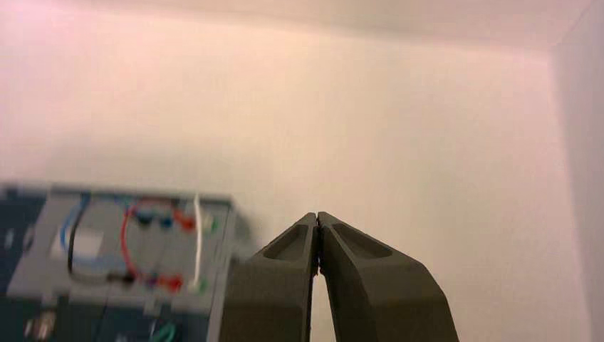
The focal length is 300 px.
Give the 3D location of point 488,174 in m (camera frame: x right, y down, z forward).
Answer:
(0.260, 0.003, 0.408)

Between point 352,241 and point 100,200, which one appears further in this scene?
point 100,200

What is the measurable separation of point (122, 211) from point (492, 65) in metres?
0.57

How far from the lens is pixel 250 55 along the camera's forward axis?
0.51 meters

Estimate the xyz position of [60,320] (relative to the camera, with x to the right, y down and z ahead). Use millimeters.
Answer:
(-217, 136, 276)

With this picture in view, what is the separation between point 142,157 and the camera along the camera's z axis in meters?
0.44

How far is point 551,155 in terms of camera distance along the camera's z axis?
0.42 meters

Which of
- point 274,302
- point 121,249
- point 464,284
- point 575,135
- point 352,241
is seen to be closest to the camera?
point 274,302

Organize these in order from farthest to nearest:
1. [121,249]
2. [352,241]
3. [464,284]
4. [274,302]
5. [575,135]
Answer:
[575,135]
[464,284]
[121,249]
[352,241]
[274,302]

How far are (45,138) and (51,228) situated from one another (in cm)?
22.9

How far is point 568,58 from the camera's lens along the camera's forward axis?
435 millimetres

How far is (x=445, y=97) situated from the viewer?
464 millimetres

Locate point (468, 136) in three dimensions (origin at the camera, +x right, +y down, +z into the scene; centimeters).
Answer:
(24.6, -5.2, 43.4)

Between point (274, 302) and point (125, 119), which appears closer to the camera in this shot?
point (274, 302)

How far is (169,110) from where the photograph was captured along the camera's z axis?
47.3 cm

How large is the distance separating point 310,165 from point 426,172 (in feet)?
0.52

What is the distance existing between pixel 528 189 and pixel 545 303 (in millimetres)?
141

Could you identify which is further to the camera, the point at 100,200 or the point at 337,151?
the point at 337,151

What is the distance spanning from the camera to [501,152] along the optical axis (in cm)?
42.2

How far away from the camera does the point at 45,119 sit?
478 millimetres

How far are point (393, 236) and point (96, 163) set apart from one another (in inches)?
16.93

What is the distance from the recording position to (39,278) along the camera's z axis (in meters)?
0.29

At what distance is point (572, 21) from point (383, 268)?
561 mm
